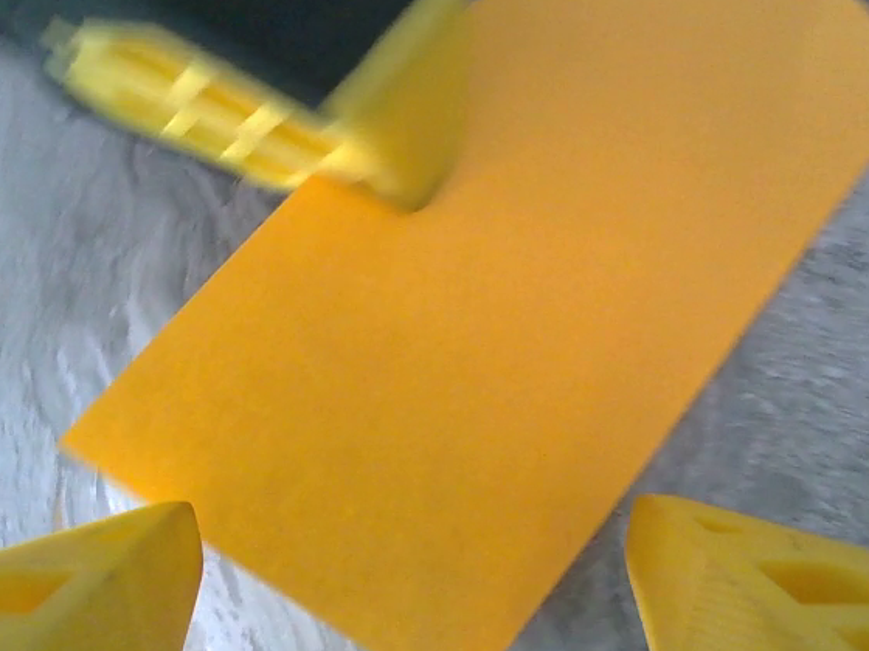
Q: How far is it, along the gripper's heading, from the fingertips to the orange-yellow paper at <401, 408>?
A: 23 mm
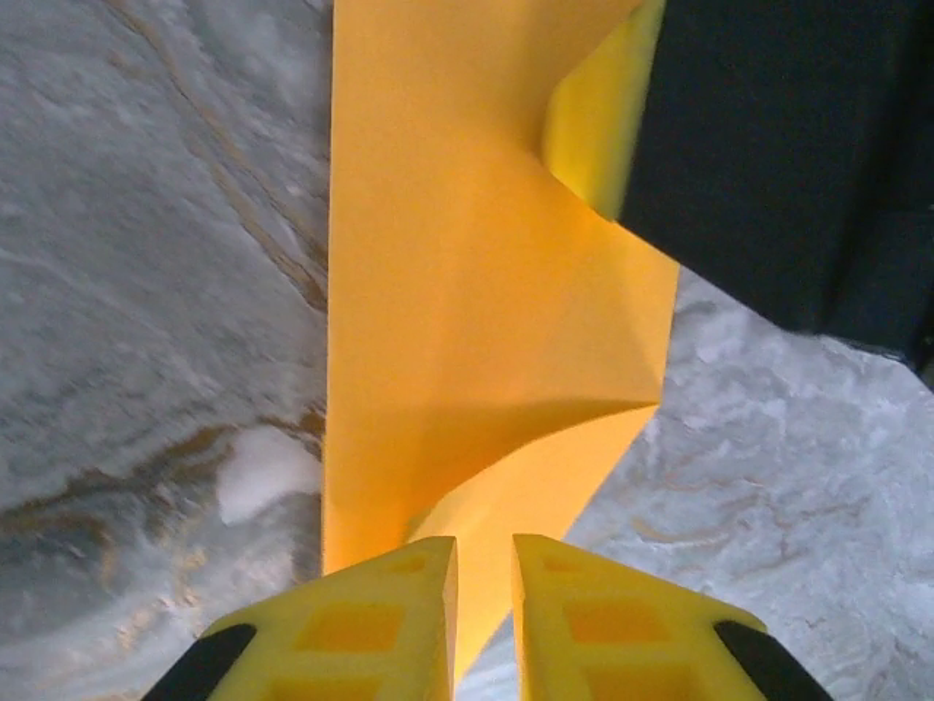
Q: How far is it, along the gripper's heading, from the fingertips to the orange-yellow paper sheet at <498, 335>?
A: 50 mm
